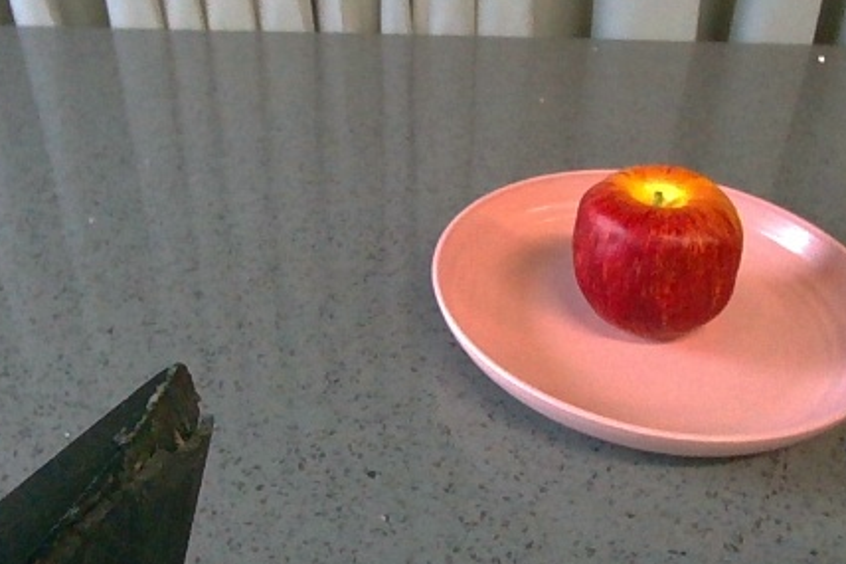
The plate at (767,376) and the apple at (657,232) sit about 8.1 centimeters from each other.
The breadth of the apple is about 6.8 centimeters.
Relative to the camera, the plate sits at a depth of 32.7 centimeters.
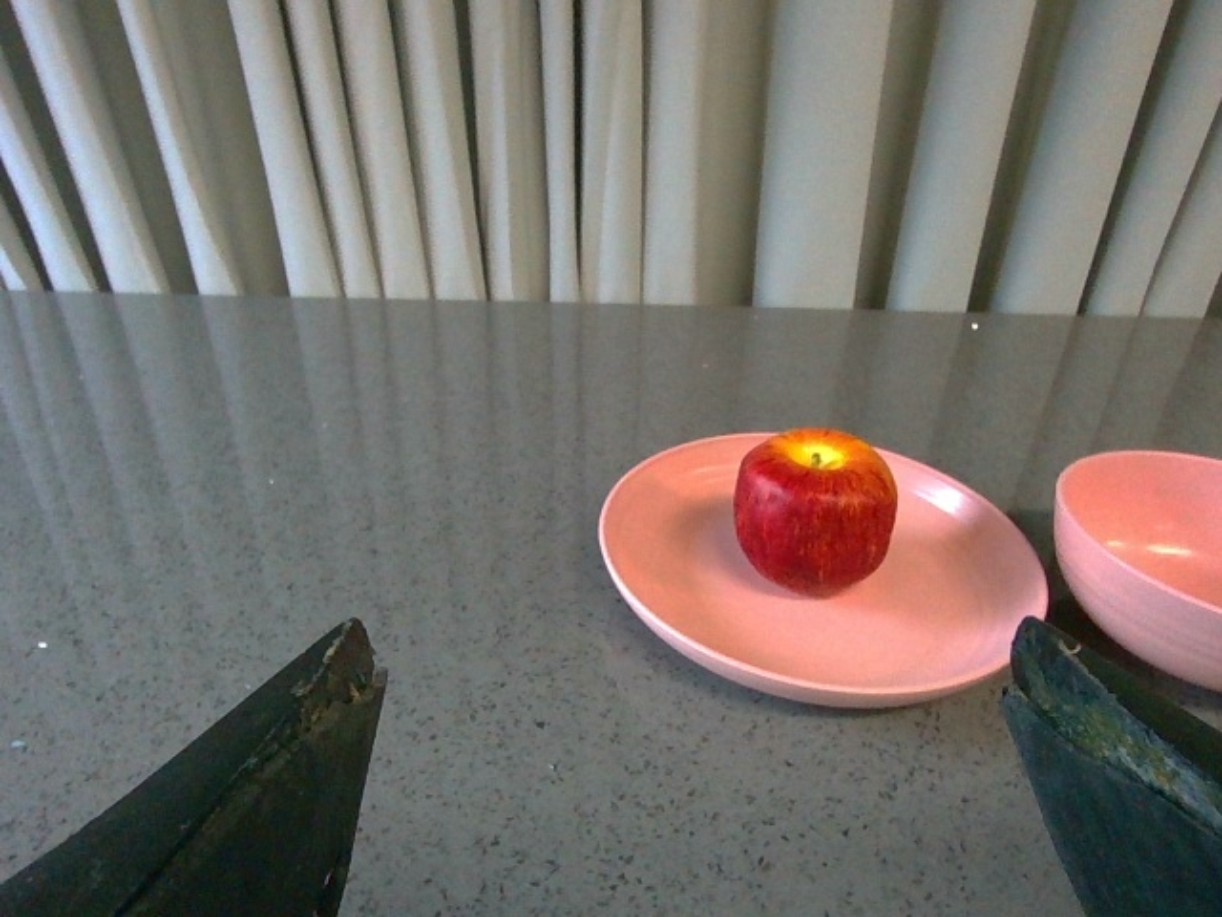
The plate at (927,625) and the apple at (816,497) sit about 8.1 centimeters from each other.
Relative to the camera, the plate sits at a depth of 33.1 centimeters.
